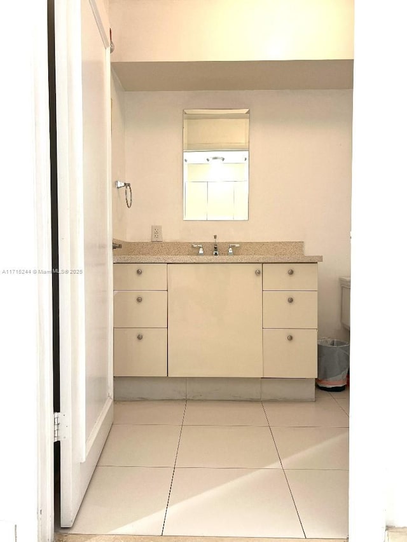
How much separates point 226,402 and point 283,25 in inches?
92.6

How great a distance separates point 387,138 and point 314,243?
2061mm

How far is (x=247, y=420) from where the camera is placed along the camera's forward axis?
2.42 m

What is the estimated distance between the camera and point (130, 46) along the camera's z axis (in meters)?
2.77

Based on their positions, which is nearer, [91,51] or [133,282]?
[91,51]

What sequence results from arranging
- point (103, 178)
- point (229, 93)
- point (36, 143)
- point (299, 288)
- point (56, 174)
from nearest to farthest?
point (36, 143) → point (56, 174) → point (103, 178) → point (299, 288) → point (229, 93)

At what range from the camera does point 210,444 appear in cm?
210

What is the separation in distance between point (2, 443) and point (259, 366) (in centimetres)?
171

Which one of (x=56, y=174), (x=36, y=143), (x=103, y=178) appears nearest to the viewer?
(x=36, y=143)

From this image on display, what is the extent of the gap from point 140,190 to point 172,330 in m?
1.15

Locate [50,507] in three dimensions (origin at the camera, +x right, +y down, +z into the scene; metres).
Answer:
(-0.45, 0.70, 1.33)

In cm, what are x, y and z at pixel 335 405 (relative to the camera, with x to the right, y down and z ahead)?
(78, 80, 265)

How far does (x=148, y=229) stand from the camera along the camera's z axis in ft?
10.8

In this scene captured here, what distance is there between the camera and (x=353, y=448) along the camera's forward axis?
4.29ft

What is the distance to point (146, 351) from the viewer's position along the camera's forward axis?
271cm

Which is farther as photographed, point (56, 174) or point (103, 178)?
point (103, 178)

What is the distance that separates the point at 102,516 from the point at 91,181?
1204 millimetres

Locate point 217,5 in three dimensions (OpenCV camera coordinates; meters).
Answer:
(0.09, -1.64, 2.77)

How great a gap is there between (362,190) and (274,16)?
6.62ft

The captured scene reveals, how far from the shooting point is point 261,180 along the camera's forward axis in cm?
329

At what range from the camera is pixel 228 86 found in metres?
3.19

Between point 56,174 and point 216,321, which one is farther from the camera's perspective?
point 216,321

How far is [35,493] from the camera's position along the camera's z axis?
1.24 meters
